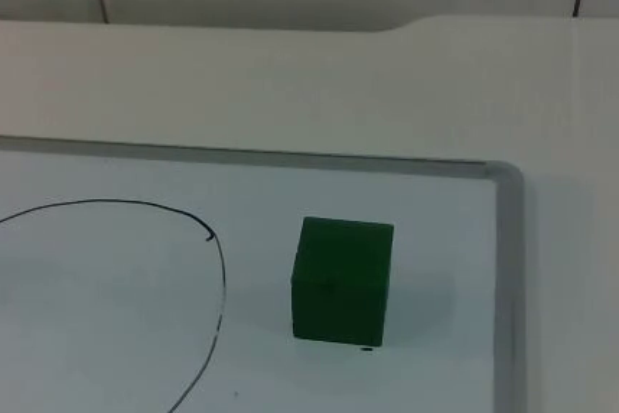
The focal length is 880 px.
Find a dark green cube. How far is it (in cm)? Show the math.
Position in the image: (339, 282)
Edges: (334, 342), (346, 221)
Size in pixels = sqrt((346 - 334)**2 + (342 - 221)**2) = 122 px
Real size ~ 6.6 cm
Depth = focal length * real size / size in pixels = 880 * 6.6 / 122 = 47.6 cm
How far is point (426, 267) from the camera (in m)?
0.52
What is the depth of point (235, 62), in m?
0.69
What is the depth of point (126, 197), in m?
0.59
